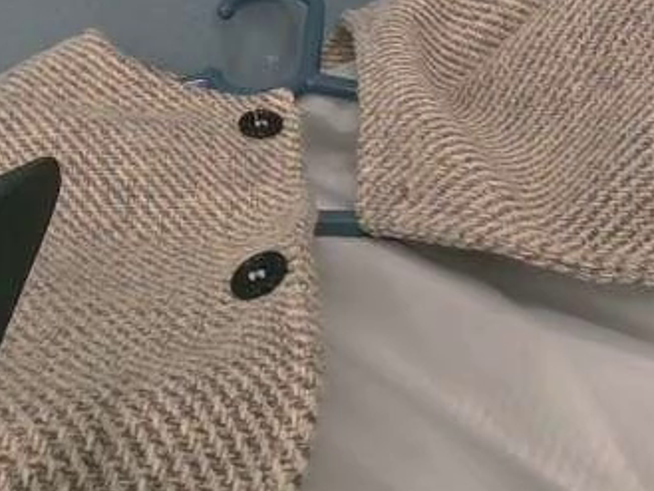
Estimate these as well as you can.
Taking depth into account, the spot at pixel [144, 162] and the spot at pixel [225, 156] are 3 cm apart.
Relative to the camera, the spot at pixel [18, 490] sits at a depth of 15 cm.
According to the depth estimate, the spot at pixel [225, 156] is 28 cm from the camera.
